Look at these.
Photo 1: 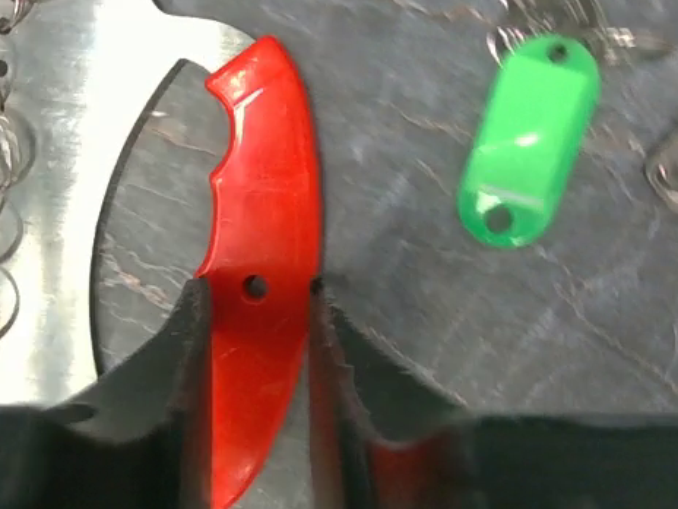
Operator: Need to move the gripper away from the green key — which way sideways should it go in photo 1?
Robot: left
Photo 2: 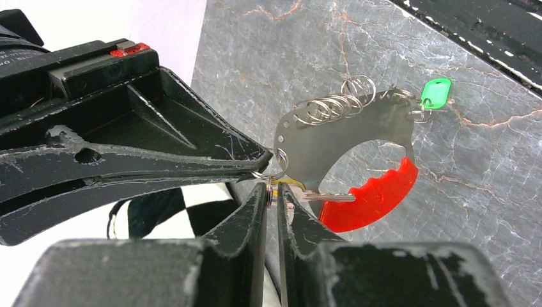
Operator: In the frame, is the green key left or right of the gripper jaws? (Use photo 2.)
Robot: right
